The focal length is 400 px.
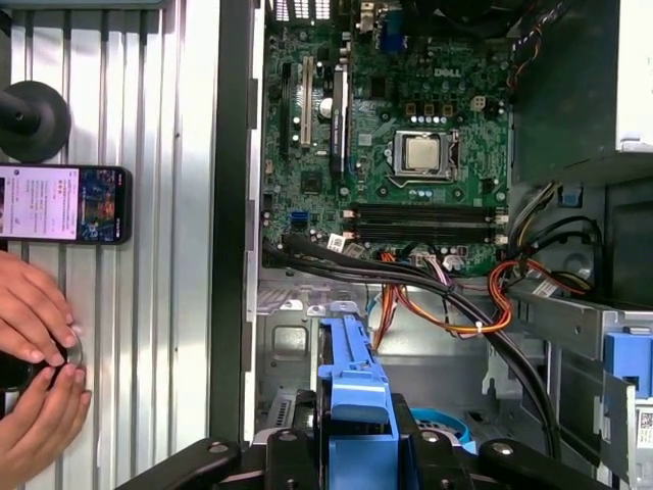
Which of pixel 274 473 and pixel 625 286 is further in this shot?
pixel 625 286

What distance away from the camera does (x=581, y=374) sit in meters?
0.287

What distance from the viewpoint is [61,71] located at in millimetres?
416

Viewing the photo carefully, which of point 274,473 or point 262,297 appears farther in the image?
point 262,297

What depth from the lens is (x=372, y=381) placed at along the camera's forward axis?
12.9 centimetres

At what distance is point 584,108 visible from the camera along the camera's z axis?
296 millimetres

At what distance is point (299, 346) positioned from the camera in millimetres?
416

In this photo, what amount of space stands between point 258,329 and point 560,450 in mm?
277

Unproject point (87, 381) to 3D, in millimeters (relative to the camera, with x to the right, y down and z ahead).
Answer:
(-252, 138, 420)

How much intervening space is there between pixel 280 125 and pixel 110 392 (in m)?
0.329

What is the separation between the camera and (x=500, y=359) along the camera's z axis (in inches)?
14.22

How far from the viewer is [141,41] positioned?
1.366 ft

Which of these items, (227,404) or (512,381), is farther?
(512,381)

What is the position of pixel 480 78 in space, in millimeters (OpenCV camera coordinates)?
(153, -172, 400)

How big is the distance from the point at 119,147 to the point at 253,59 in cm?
23.9

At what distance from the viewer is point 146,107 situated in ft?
1.370

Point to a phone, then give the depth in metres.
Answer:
[60, 204], 0.405 metres

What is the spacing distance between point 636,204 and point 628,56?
0.545 ft
